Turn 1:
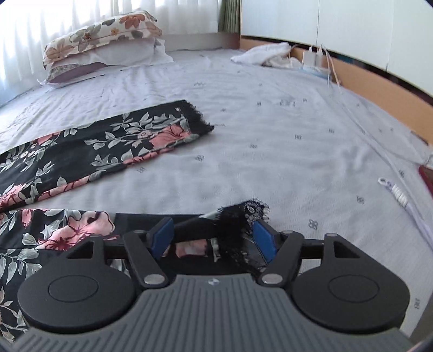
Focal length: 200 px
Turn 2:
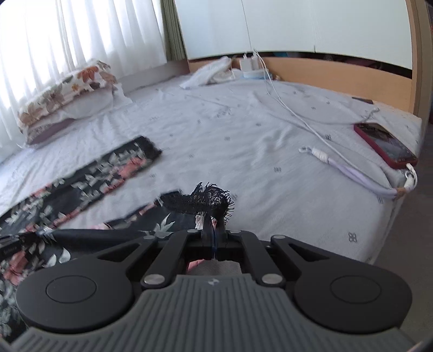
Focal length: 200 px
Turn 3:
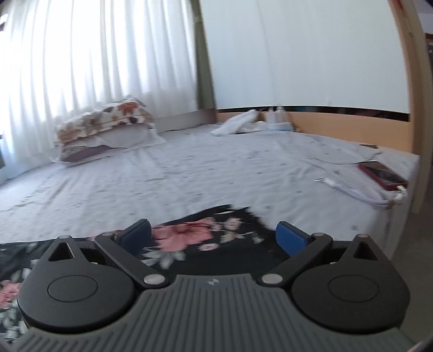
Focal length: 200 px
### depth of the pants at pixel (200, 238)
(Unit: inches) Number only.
12.1

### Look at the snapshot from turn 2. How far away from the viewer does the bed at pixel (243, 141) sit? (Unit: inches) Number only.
15.4

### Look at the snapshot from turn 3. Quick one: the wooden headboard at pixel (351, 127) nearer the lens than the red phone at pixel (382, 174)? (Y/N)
N

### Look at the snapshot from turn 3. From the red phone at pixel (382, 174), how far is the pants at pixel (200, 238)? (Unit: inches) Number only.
17.3

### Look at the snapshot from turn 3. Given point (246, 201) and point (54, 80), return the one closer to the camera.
point (246, 201)

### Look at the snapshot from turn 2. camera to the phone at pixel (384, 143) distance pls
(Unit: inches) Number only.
10.8

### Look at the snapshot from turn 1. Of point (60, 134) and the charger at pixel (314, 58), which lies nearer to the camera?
point (60, 134)

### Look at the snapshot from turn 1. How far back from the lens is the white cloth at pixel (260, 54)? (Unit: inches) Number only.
31.9

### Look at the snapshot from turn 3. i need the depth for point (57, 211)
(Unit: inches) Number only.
18.7

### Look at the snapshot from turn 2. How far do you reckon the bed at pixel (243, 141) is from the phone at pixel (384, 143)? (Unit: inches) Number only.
11.2

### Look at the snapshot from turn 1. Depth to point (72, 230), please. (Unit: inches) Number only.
6.9

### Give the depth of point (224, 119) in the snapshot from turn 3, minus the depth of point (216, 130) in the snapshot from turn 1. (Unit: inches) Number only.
53.7

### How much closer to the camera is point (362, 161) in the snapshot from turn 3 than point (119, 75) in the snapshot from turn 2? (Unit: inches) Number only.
37.2

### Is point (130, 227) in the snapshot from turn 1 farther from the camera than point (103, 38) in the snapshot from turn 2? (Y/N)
N

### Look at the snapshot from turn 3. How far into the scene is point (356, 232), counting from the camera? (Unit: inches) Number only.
9.4

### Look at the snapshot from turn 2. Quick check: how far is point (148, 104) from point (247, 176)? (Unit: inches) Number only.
30.5

